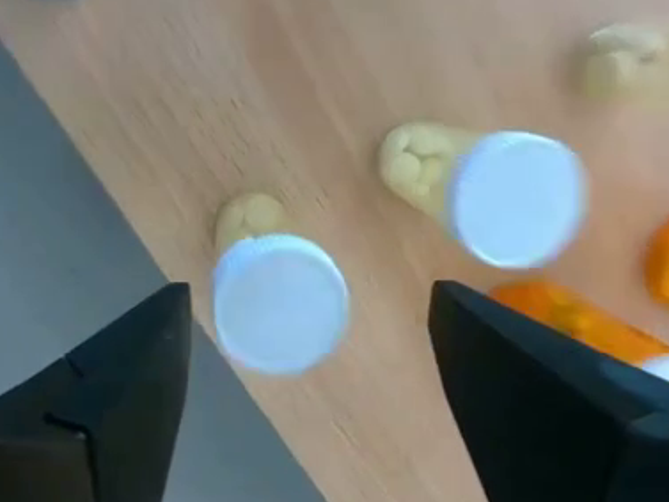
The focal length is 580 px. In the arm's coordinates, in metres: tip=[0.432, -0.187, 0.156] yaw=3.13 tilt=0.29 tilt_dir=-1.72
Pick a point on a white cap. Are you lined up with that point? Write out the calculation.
White cap: at (279, 279)
Where the gripper would land: (324, 314)
Error right in the picture ≈ -0.009 m
Error up in the picture ≈ 0.007 m
Picture right, in the arm's axes = (cos(yaw), sin(yaw)) = (cos(3.13), sin(3.13)) = (-1.000, 0.012)
Picture up, in the arm's axes = (-sin(yaw), cos(yaw)) = (-0.012, -1.000)
Move = error right × picture right + error up × picture up = -0.009 × (-1.000, 0.012) + 0.007 × (-0.012, -1.000) = (0.009, -0.007) m
New position = tip + move = (0.432, -0.187) + (0.009, -0.007) = (0.441, -0.194) m
Distance to move = √(0.009² + (-0.007)²) = 0.011 m
Lined up (within 0.02 m)? 0.011 < 0.02, so yes
